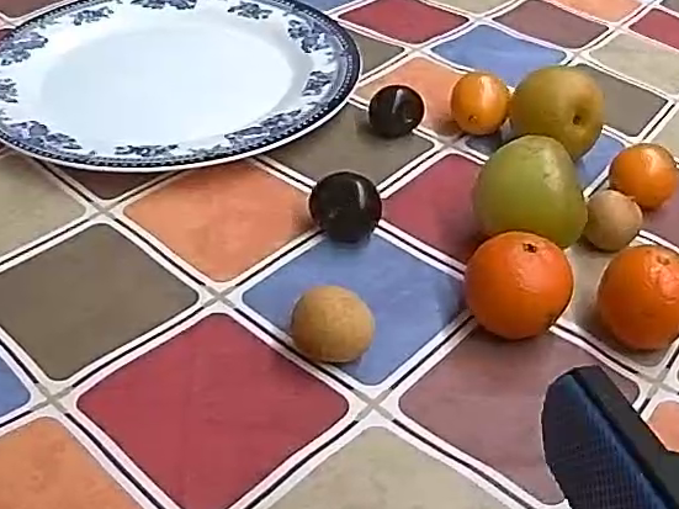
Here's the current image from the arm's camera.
Q: Across the image, toward the small tan fruit at (x=333, y=323), which way does the plate at (x=133, y=79) need to go? Left or right?
A: right
Q: quick depth q: does the plate at (x=133, y=79) need to go farther from the cam or closer to the cam to get to the small tan fruit at (x=333, y=323)?
A: closer
Q: Is the small tan fruit at (x=333, y=323) more than 3 inches wide?
A: no
